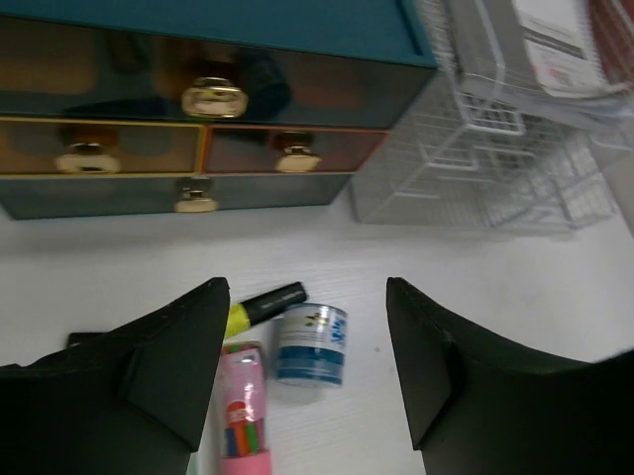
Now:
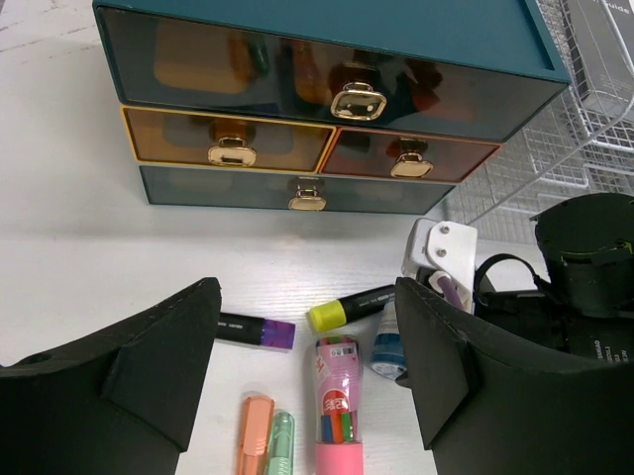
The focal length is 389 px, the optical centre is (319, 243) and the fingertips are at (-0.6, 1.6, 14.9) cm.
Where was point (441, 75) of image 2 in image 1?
[308, 66]
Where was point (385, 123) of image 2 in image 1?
[261, 117]
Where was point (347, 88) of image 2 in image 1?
[197, 84]
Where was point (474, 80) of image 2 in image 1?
[343, 69]
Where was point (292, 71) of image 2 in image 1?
[148, 69]
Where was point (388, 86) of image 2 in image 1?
[251, 79]
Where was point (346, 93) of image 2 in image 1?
[196, 90]
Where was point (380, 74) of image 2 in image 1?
[241, 67]
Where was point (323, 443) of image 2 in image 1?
[228, 458]
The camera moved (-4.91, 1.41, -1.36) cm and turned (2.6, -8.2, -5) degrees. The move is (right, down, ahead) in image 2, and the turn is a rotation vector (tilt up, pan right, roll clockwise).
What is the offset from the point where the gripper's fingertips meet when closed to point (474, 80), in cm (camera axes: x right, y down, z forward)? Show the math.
Match in image 1: (343, 69)
Lens distortion: small
Corrected for the turn = (343, 69) rotated by (-2.6, 8.2, 5) degrees = (413, 91)
Parallax in x = 413 - 474 = -61 px
Pixels from centre = 413 - 319 = 94 px
Depth = (focal length × move right - pixels from centre × move ahead) / parallax = (389 × (-4.91) - 94 × (-1.36)) / (-61) = (-1909.99 - (-127.84)) / (-61) = -1782.15 / (-61) = 29.2 cm
Right of the camera = (x - centre x) × depth / focal length = (474 - 319) × 29.2 / 389 = 11.6 cm
Down from the camera = (y - centre y) × depth / focal length = (80 - 243) × 29.2 / 389 = -12.2 cm
Offset = (right, down, depth) - fingertips = (11.6, -12.2, 29.2) - (-0.6, 1.6, 14.9) = (12.2, -13.8, 14.3) cm
Between the fingers? no
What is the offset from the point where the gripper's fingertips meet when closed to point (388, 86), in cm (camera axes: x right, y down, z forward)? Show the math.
Match in image 1: (251, 79)
Lens distortion: small
Corrected for the turn = (251, 79) rotated by (-2.6, 8.2, 5) degrees = (321, 98)
Parallax in x = 321 - 388 = -67 px
Pixels from centre = 321 - 319 = 2 px
Depth = (focal length × move right - pixels from centre × move ahead) / parallax = (389 × (-4.91) - 2 × (-1.36)) / (-67) = (-1909.99 - (-2.72)) / (-67) = -1907.27 / (-67) = 28.5 cm
Right of the camera = (x - centre x) × depth / focal length = (388 - 319) × 28.5 / 389 = 5.1 cm
Down from the camera = (y - centre y) × depth / focal length = (86 - 243) × 28.5 / 389 = -11.5 cm
Offset = (right, down, depth) - fingertips = (5.1, -11.5, 28.5) - (-0.6, 1.6, 14.9) = (5.7, -13.1, 13.6) cm
Between the fingers? no
